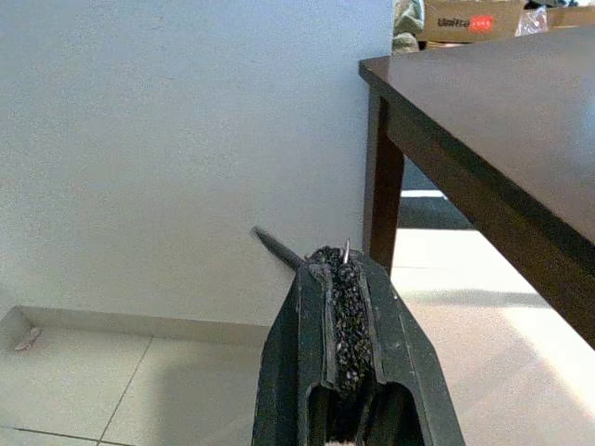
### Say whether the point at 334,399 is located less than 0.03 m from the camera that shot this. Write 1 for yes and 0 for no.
0

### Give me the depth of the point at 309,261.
0.10 m

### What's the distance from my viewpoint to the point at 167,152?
0.66 m

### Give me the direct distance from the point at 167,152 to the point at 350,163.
0.32 m

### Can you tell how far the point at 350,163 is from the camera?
0.61 m

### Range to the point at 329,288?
0.08 m

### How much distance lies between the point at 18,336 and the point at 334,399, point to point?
1.33 m

